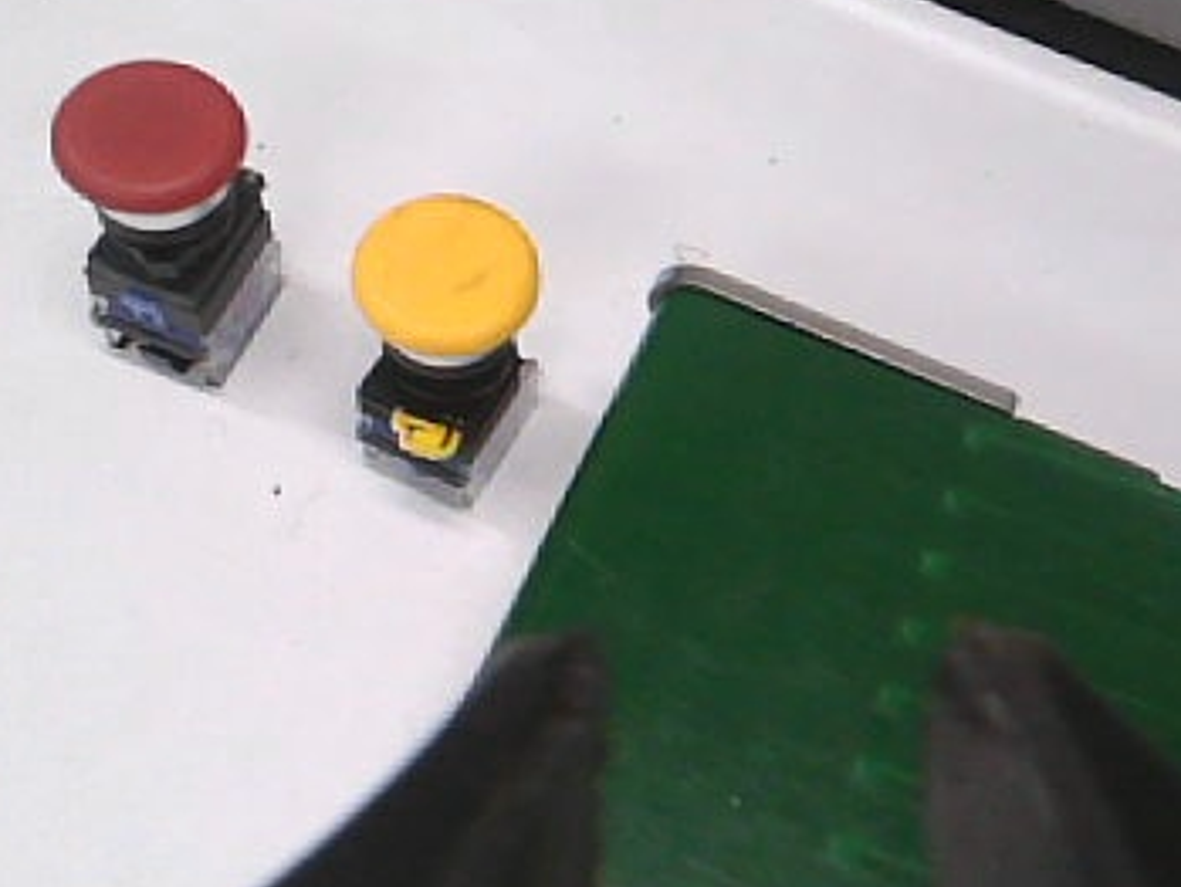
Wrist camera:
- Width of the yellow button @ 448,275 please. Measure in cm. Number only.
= 3.6
